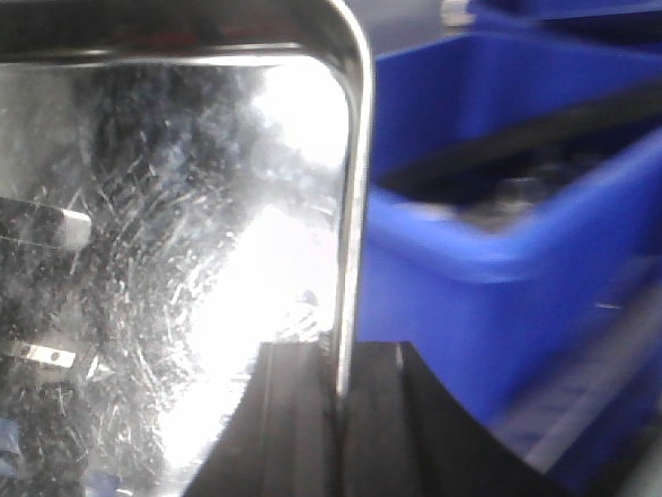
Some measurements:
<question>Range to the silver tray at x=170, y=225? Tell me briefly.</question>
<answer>In this image, the depth of the silver tray at x=170, y=225 is roughly 14.5 cm.</answer>
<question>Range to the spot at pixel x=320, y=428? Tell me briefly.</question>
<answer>In this image, the depth of the spot at pixel x=320, y=428 is roughly 9.2 cm.</answer>
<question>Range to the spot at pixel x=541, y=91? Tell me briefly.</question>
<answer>In this image, the depth of the spot at pixel x=541, y=91 is roughly 72.0 cm.</answer>
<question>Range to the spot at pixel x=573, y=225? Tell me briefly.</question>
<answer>In this image, the depth of the spot at pixel x=573, y=225 is roughly 31.4 cm.</answer>
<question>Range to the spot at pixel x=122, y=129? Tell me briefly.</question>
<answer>In this image, the depth of the spot at pixel x=122, y=129 is roughly 14.9 cm.</answer>
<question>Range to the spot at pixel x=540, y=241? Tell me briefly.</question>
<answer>In this image, the depth of the spot at pixel x=540, y=241 is roughly 28.2 cm.</answer>
